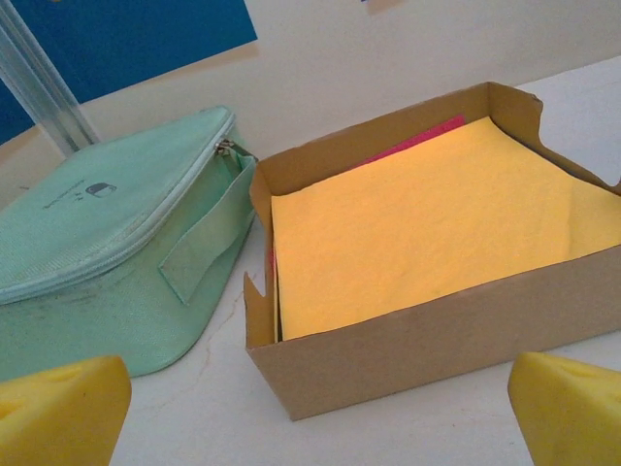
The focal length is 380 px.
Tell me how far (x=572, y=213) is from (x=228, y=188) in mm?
228

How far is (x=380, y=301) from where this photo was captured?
0.698ft

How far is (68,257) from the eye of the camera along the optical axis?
21.7 centimetres

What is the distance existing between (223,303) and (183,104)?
31.6 cm

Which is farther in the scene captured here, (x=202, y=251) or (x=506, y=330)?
(x=202, y=251)

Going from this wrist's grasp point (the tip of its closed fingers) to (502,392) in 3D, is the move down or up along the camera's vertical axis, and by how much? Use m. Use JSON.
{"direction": "down", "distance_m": 0.037}

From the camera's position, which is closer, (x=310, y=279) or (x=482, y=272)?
(x=482, y=272)

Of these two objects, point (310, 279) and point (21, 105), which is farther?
point (21, 105)

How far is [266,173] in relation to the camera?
336 mm

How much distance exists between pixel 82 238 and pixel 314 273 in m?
0.15

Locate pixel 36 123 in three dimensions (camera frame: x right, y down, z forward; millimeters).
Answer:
(-337, -133, 463)

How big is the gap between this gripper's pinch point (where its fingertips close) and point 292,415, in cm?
11.0

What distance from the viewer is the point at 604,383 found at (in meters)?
0.07

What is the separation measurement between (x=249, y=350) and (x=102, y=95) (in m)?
0.46

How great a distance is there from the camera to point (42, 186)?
1.203 feet

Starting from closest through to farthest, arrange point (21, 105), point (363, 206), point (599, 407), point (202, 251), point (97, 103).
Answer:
point (599, 407) < point (202, 251) < point (363, 206) < point (21, 105) < point (97, 103)

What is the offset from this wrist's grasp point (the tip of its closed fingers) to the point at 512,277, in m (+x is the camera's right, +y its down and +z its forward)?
(0.077, -0.018, 0.053)

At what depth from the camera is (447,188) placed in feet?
0.90

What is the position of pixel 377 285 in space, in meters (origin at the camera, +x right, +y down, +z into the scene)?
(0.039, 0.031, 0.223)

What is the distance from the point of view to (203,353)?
0.25m

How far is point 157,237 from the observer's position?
0.23 metres

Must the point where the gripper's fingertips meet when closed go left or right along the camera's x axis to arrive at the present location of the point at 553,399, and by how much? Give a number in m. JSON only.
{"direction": "right", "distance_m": 0.048}

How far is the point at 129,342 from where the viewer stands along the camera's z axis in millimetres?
232

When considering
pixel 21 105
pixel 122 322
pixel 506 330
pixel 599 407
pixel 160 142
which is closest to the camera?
pixel 599 407

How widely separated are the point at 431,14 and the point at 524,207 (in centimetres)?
29.8

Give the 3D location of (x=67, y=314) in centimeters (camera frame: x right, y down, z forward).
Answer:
(-14.1, 4.7, 21.8)

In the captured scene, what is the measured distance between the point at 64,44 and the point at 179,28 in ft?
0.47
